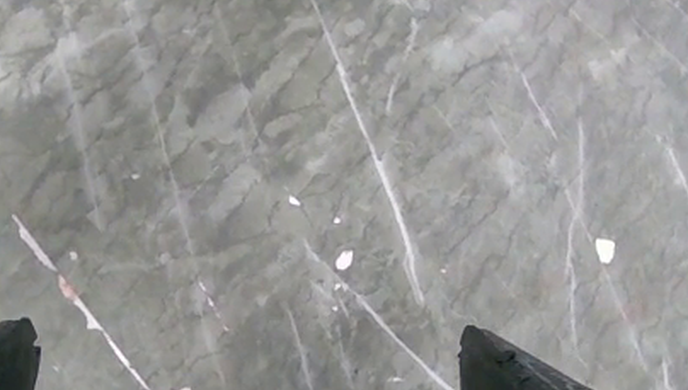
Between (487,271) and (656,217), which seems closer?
(487,271)

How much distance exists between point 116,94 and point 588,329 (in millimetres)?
200

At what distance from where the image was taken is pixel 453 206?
0.953 feet

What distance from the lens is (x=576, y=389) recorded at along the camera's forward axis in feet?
0.358

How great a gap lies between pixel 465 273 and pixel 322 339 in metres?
0.062

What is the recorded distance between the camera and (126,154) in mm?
265

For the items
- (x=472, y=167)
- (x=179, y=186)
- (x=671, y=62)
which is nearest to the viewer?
(x=179, y=186)

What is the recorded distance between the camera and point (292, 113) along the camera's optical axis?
0.944 feet

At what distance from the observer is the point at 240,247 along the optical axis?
26.4 centimetres

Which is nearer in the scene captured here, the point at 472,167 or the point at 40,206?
the point at 40,206

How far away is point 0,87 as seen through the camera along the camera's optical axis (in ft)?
0.861

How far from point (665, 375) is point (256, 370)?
6.20 inches

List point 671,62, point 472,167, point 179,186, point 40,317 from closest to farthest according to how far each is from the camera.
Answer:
point 40,317 < point 179,186 < point 472,167 < point 671,62

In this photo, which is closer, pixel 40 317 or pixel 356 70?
pixel 40 317

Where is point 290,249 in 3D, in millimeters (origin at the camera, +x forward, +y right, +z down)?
(268, -20, 20)

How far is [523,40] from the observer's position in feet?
1.070

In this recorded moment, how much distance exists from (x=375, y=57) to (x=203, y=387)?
148mm

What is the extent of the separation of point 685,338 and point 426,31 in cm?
16.0

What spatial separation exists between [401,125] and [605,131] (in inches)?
3.50

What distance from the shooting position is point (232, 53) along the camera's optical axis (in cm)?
29.0

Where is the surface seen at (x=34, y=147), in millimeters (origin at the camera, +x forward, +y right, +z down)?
(258, -112, -17)

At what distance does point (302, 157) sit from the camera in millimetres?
282

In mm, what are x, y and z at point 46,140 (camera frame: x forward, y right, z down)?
(260, -108, -20)
